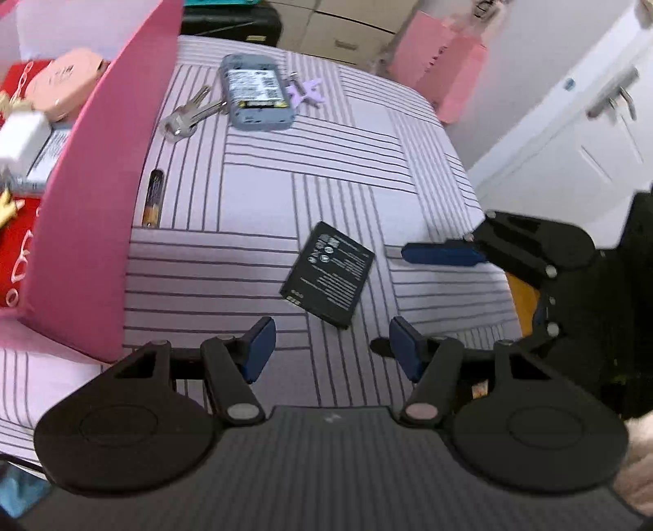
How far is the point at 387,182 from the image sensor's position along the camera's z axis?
278 millimetres

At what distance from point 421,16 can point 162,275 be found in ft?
3.23

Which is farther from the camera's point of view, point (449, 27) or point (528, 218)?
point (449, 27)

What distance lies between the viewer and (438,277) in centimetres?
25.1

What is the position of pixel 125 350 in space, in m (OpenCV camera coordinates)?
(-0.113, 0.054, 0.134)

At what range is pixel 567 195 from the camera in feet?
2.85

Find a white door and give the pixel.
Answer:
(588, 122)

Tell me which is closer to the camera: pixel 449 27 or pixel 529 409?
pixel 529 409

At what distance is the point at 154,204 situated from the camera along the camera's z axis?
0.17 metres

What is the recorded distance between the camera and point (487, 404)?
0.188 ft

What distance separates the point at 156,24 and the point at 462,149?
810 mm

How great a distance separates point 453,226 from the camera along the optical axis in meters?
0.29

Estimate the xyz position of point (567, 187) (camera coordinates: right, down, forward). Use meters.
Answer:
(0.840, -0.231, 0.823)

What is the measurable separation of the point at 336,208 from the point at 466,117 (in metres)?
0.70

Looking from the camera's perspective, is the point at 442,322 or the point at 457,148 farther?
the point at 457,148

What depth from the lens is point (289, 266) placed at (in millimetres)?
200

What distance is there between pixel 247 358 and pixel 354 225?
6.19 inches

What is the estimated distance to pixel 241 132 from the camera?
0.23 metres
